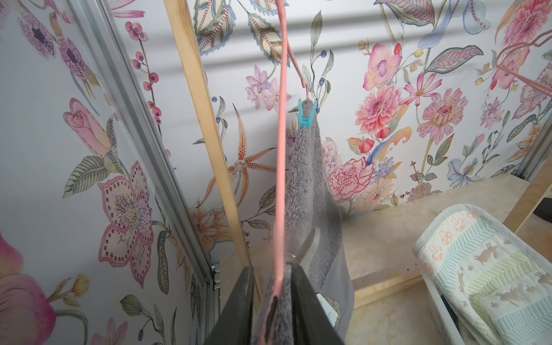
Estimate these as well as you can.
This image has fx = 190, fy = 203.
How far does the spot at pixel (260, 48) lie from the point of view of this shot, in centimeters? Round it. About 35 cm
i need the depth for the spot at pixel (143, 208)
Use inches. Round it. About 13 in
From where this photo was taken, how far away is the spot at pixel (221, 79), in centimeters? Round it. About 36 cm
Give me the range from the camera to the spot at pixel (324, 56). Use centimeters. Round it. About 39 cm
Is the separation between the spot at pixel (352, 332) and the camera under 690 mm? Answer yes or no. Yes
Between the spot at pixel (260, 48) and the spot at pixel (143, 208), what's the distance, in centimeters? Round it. About 33 cm
